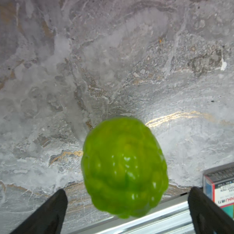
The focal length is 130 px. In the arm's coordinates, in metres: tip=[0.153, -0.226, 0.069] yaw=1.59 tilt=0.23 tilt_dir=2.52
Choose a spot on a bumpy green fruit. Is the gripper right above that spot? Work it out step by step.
Bumpy green fruit: pixel (123, 167)
Where the gripper would land: (126, 196)
Error right in the picture ≈ -0.001 m
Error up in the picture ≈ 0.027 m
Picture right, in the arm's axes = (cos(yaw), sin(yaw)) = (cos(1.59), sin(1.59)) = (-0.019, 1.000)
Picture up, in the arm's axes = (-sin(yaw), cos(yaw)) = (-1.000, -0.019)
Move = error right × picture right + error up × picture up = -0.001 × (-0.019, 1.000) + 0.027 × (-1.000, -0.019) = (-0.027, -0.002) m
Goal = tip + move = (0.153, -0.226) + (-0.027, -0.002) = (0.126, -0.228) m
Distance to move = √((-0.027)² + (-0.002)²) = 0.027 m
Lined up (within 0.02 m)? 0.027 ≥ 0.02, so no
